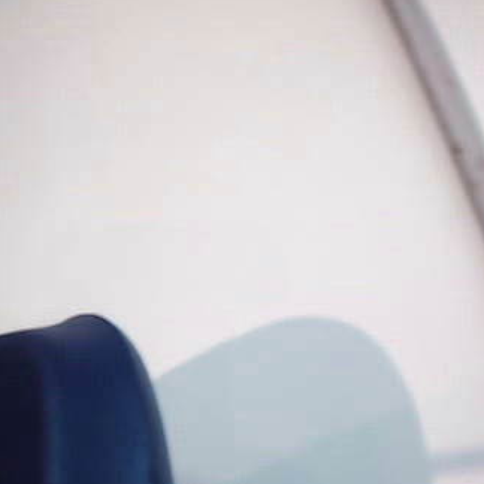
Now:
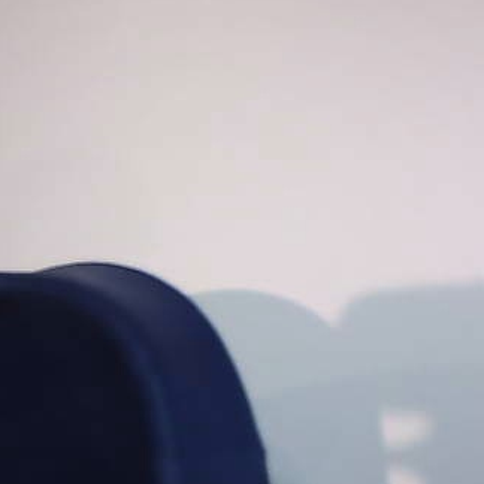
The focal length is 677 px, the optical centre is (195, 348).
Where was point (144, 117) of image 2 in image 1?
[55, 254]
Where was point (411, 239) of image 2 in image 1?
[187, 320]
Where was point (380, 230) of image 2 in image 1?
[173, 316]
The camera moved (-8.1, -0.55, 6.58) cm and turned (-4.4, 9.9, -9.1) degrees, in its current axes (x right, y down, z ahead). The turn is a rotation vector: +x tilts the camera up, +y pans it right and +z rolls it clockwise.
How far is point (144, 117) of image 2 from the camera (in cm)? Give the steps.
Same point in image 1: (55, 254)
Lens distortion: small
With the camera's turn undone = (55, 254) rotated by (4.4, -9.9, 9.1) degrees = (-53, 162)
Disparity in x = -53 − 144 = -197 px
Pixels from centre = -53 − 195 = -248 px
Depth = (focal length × move right − pixels from centre × move ahead) / disparity = (677 × (-8.1) − (-248) × 6.58) / (-197) = (-5483.7 − (-1631.84)) / (-197) = -3851.86 / (-197) = 19.6 cm
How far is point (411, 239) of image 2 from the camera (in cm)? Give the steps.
Same point in image 1: (187, 320)
Lens distortion: small
With the camera's turn undone = (187, 320) rotated by (4.4, -9.9, 9.1) degrees = (77, 256)
Disparity in x = 77 − 411 = -334 px
Pixels from centre = 77 − 195 = -118 px
Depth = (focal length × move right − pixels from centre × move ahead) / disparity = (677 × (-8.1) − (-118) × 6.58) / (-334) = (-5483.7 − (-776.44)) / (-334) = -4707.26 / (-334) = 14.1 cm
